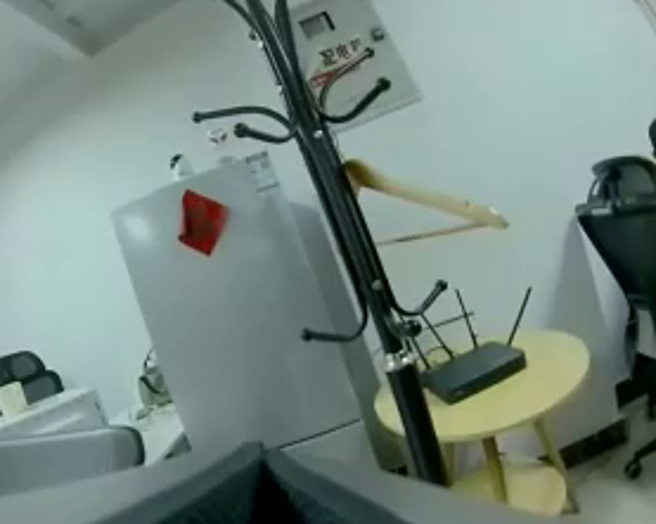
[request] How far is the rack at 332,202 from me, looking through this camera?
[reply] 54.4cm
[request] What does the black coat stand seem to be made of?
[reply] Metal
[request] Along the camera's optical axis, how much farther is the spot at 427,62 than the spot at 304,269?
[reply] 26.7cm
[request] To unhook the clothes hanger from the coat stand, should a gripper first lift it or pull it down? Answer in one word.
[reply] Lift
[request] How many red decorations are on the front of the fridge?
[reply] Just one
